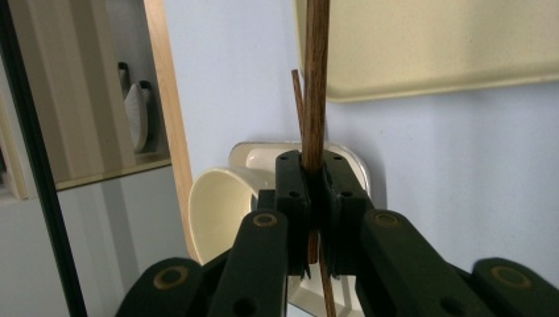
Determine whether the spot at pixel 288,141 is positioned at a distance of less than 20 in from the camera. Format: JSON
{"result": true}
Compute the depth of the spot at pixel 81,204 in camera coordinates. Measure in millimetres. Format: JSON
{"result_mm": 1128}
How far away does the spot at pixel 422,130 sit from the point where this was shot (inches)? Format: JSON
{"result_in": 6.8}
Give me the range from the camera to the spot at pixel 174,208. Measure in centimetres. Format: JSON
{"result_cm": 140.7}
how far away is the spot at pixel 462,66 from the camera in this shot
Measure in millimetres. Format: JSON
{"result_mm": 150}
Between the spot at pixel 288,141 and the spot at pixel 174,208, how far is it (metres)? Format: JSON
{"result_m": 1.299}
